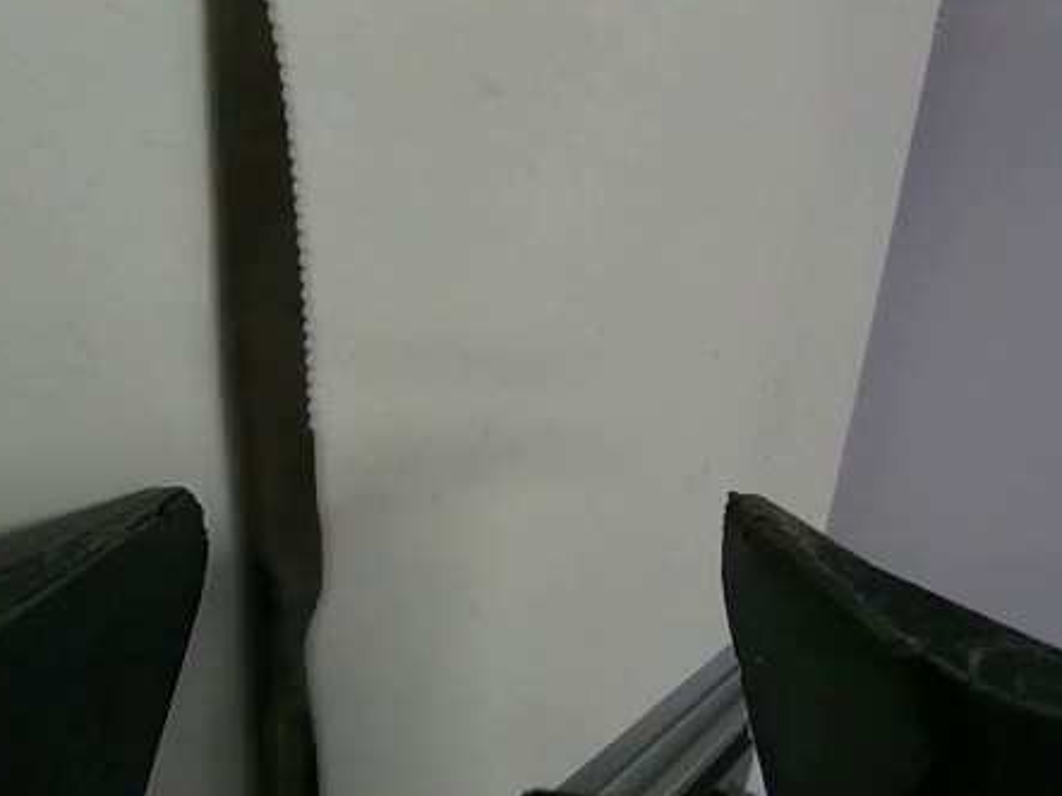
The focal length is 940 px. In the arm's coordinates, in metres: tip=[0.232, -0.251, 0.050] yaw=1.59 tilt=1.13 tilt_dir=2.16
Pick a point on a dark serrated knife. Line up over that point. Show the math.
Dark serrated knife: pixel (272, 435)
Where the gripper would land: (272, 462)
Error right in the image ≈ 0.000 m
Error up in the image ≈ 0.005 m
Image right, in the arm's axes = (cos(yaw), sin(yaw)) = (cos(1.59), sin(1.59)) = (-0.019, 1.000)
Image up, in the arm's axes = (-sin(yaw), cos(yaw)) = (-1.000, -0.019)
Move = error right × image right + error up × image up = 0.000 × (-0.019, 1.000) + 0.005 × (-1.000, -0.019) = (-0.005, 0.000) m
New position = tip + move = (0.232, -0.251) + (-0.005, 0.000) = (0.227, -0.251) m
Distance to move = √((-0.005)² + 0.000²) = 0.005 m
Already lined up (within 0.02 m)? 0.005 < 0.02, so yes
